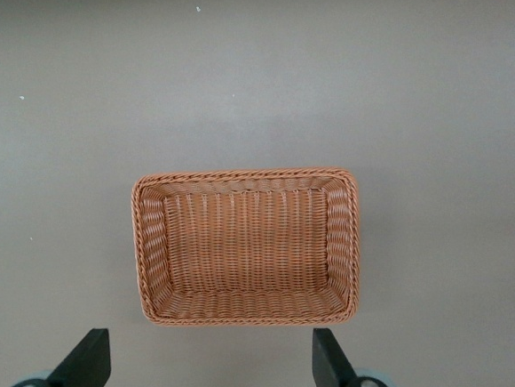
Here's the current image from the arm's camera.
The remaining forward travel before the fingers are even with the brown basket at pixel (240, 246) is 0.42 m.
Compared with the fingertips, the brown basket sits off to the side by 0.02 m to the right.
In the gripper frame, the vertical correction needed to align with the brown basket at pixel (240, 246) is 0.04 m down.
